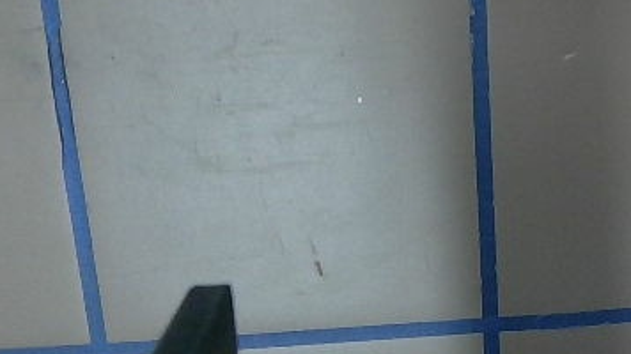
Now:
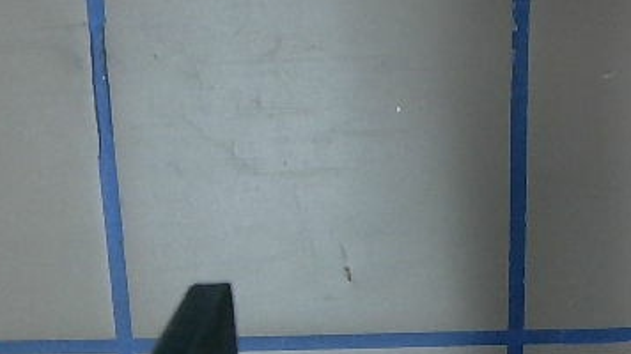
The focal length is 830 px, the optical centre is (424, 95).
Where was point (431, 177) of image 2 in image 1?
[397, 167]
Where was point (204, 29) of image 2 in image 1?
[160, 27]
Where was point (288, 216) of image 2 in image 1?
[255, 212]
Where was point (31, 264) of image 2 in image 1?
[0, 272]
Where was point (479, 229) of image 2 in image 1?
[448, 216]
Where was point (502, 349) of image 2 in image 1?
[478, 337]
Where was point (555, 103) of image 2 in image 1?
[518, 86]
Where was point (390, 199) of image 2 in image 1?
[357, 190]
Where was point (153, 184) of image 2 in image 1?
[118, 186]
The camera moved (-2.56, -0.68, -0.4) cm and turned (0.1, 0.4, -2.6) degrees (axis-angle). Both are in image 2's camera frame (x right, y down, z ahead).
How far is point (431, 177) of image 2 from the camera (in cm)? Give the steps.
Match in image 1: (397, 167)
Lens distortion: small
Without the rotation = (397, 167) rotated by (-0.1, -0.4, 2.6) degrees = (388, 167)
Disparity in x = 388 − 431 = -43 px
Pixels from centre = 388 − 424 = -36 px
Depth = (focal length × move right − pixels from centre × move ahead) ÷ disparity = (830 × (-2.56) − (-36) × (-0.4)) ÷ (-43) = (-2124.8 − 14.4) ÷ (-43) = -2139.2 ÷ (-43) = 49.7 cm
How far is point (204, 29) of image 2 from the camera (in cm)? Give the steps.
Match in image 1: (160, 27)
Lens distortion: small
Without the rotation = (160, 27) rotated by (-0.1, -0.4, 2.6) degrees = (157, 16)
Disparity in x = 157 − 204 = -47 px
Pixels from centre = 157 − 424 = -267 px
Depth = (focal length × move right − pixels from centre × move ahead) ÷ disparity = (830 × (-2.56) − (-267) × (-0.4)) ÷ (-47) = (-2124.8 − 106.8) ÷ (-47) = -2231.6 ÷ (-47) = 47.5 cm
